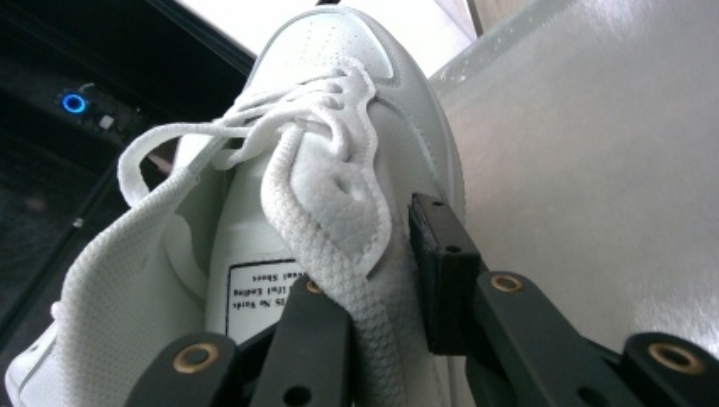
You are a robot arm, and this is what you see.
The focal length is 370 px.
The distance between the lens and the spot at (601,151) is 160 millimetres.
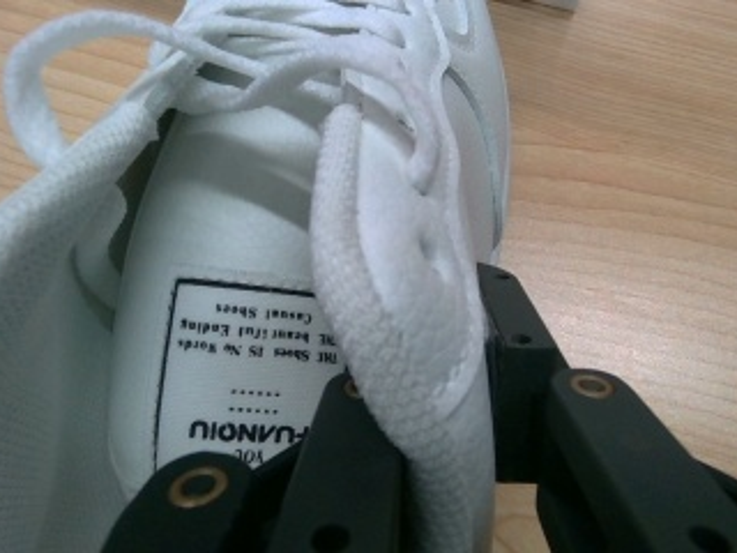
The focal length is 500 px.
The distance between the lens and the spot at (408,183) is 82 millimetres.
